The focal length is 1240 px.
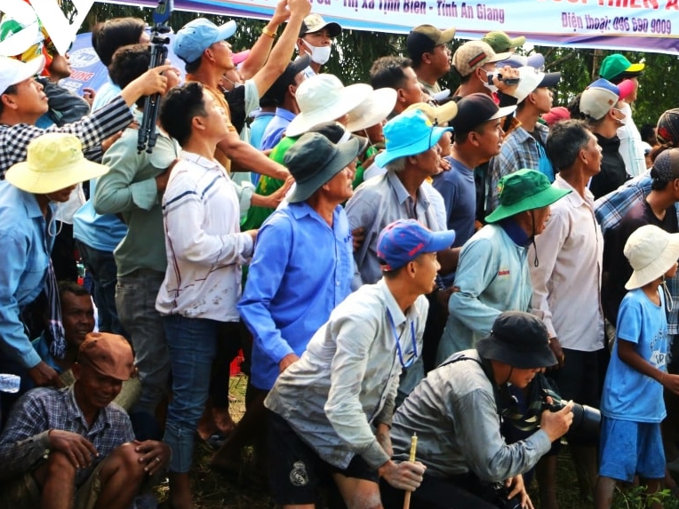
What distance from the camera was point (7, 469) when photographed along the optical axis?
5.29m

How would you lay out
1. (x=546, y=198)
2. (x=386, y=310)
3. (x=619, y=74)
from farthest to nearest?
(x=619, y=74) → (x=546, y=198) → (x=386, y=310)

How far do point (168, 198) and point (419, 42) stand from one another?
9.66ft

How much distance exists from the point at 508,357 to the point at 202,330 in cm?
145

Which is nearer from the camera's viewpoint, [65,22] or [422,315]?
[422,315]

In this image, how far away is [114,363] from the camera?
5.37 m

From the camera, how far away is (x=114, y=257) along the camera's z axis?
600 cm

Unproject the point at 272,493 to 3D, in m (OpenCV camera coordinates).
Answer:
(-0.31, 1.10, 5.75)

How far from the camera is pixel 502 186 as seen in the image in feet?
19.9

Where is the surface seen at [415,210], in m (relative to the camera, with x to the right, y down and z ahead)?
(0.37, -0.22, 6.10)

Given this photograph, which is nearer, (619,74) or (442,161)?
(442,161)

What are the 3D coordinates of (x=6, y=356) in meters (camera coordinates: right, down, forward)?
(-1.43, 0.44, 5.44)

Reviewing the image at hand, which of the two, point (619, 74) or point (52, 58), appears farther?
point (619, 74)

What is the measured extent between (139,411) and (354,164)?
1516 millimetres

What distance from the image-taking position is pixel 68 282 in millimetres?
6056

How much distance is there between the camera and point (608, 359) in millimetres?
6895

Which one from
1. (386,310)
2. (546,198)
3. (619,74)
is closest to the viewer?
(386,310)

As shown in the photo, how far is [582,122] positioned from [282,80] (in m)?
1.72

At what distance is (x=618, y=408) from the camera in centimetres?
627

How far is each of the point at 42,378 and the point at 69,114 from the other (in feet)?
5.58

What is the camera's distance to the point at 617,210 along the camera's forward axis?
6.92 metres

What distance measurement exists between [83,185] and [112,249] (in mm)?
1206

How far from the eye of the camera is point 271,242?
5385 mm
